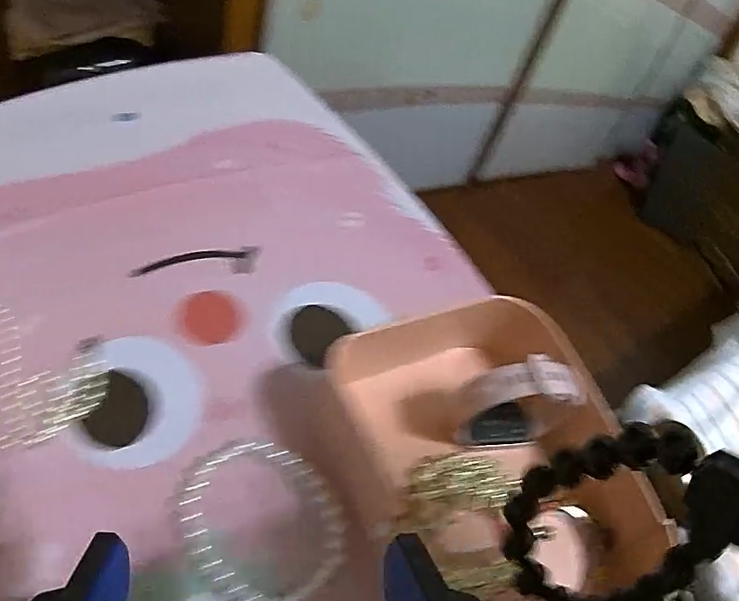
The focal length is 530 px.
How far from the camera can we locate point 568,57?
1308 mm

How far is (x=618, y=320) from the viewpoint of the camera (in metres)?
1.48

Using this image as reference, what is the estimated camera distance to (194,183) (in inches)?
12.72

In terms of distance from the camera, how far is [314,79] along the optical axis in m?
0.95

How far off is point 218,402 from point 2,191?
21.1 cm

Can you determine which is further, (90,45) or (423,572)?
(90,45)

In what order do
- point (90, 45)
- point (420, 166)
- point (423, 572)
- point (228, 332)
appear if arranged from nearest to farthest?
1. point (423, 572)
2. point (228, 332)
3. point (90, 45)
4. point (420, 166)

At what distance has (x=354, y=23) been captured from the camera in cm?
88.9

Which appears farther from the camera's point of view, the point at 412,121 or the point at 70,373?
the point at 412,121

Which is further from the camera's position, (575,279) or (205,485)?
(575,279)

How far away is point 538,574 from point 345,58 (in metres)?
0.97

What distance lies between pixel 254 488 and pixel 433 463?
0.09 m

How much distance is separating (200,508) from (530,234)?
150.6 cm

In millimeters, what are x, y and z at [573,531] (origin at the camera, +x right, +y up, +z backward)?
(114, -113, -248)

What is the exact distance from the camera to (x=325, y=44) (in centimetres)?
89.5

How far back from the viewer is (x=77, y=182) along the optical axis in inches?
11.78

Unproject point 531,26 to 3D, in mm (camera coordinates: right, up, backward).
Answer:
(425, 681, -1134)

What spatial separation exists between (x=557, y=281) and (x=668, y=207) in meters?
0.84

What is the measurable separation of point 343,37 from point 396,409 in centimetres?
84.6

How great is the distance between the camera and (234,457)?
0.723 feet

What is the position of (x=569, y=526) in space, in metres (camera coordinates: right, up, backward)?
(0.112, -0.111, -0.248)

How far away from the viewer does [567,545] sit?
242 mm

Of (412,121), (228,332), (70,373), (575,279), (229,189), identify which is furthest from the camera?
(575,279)
